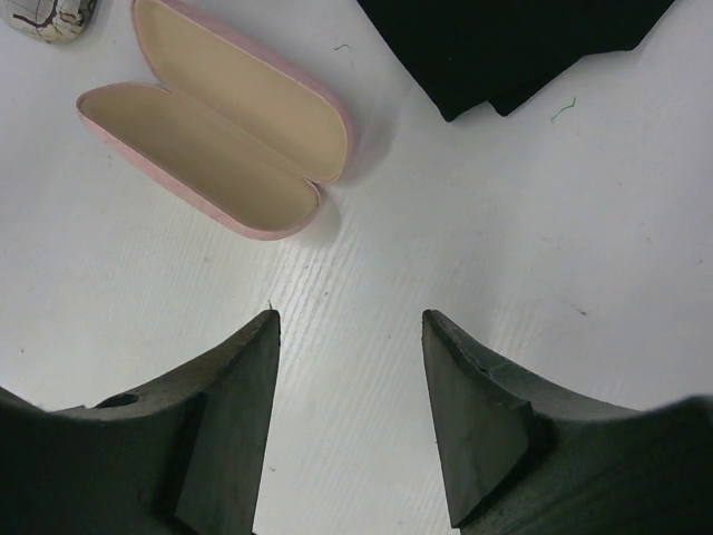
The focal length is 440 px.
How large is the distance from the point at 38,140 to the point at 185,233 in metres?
0.14

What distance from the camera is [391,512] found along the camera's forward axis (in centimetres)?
25.5

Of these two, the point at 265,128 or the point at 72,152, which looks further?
the point at 72,152

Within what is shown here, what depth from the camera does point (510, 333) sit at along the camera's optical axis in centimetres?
24.1

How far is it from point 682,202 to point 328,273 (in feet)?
0.64

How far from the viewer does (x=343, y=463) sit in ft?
0.86

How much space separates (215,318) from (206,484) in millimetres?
219

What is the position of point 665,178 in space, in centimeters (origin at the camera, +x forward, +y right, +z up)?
(22.5, 16.1, 4.7)

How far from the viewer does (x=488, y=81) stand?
22.7 cm

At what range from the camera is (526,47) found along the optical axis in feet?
0.73

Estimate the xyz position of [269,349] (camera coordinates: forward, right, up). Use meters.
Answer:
(0.126, -0.025, -0.023)

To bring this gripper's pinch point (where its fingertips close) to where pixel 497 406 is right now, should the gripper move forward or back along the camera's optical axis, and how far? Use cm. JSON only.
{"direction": "back", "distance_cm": 7.7}

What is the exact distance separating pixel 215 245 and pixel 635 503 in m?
0.27

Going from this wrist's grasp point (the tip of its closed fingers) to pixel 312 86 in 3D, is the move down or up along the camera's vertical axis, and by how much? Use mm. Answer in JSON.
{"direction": "up", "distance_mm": 108}

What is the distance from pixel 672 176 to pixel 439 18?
5.86 inches

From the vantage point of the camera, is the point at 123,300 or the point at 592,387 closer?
the point at 592,387

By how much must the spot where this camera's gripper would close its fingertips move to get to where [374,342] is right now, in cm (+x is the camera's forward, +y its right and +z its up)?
(10.9, 1.3, -2.7)

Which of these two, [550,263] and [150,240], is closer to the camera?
[550,263]

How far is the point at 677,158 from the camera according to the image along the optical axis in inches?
8.79

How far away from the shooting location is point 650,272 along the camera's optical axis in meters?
0.23

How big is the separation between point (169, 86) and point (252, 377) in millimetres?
254

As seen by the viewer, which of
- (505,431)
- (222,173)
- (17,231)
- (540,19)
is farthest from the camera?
(17,231)

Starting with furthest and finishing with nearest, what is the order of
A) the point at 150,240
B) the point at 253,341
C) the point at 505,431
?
the point at 150,240
the point at 253,341
the point at 505,431

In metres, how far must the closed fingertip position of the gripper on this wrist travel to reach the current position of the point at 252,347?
0.05

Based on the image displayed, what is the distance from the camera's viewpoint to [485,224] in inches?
9.64

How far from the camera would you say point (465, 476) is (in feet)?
0.30

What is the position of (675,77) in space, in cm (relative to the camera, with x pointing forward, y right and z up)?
(22.4, 16.6, 10.0)
